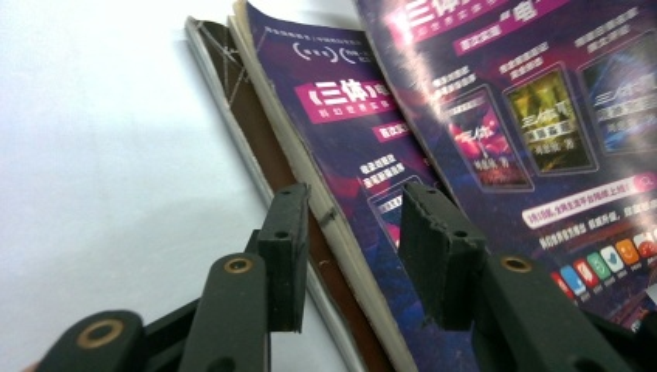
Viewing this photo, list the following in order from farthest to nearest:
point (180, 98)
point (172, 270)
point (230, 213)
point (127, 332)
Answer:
point (180, 98) → point (230, 213) → point (172, 270) → point (127, 332)

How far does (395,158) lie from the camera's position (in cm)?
17.7

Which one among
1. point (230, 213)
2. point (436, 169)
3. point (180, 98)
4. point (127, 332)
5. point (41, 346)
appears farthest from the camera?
point (436, 169)

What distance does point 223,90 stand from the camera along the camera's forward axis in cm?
15.9

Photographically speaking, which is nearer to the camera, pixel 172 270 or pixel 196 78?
pixel 172 270

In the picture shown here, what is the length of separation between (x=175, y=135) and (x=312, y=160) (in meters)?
0.061

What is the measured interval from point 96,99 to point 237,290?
0.126 metres

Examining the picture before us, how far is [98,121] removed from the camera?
135 mm

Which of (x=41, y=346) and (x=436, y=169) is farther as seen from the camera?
(x=436, y=169)

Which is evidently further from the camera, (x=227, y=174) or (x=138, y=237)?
(x=227, y=174)

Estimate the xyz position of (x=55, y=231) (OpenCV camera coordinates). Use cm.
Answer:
(-8.9, 1.5, 10.8)

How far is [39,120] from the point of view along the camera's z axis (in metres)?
0.126

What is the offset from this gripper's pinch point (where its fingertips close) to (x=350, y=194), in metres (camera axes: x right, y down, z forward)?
(0.000, -0.004, 0.031)

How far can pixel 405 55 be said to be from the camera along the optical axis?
20.8 cm

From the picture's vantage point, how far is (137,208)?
4.83 inches

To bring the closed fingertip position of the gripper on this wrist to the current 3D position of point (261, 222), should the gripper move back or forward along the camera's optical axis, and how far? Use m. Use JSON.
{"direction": "forward", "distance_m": 0.026}

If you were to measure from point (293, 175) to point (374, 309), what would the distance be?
0.067m

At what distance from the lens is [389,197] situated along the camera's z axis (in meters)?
0.157

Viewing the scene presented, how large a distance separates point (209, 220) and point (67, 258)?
46mm

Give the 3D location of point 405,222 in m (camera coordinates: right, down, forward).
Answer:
(0.022, 0.010, 0.098)

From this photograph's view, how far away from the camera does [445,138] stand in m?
0.196

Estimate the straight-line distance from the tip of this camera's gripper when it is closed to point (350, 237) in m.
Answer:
0.021

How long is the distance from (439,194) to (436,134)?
0.360 ft

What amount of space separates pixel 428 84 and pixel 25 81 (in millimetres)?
195

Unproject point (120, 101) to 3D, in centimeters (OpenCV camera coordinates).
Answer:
(-9.0, -3.7, 14.4)

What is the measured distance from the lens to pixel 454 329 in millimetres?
78

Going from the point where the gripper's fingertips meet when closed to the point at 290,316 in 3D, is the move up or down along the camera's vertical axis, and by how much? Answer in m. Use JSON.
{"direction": "down", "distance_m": 0.022}
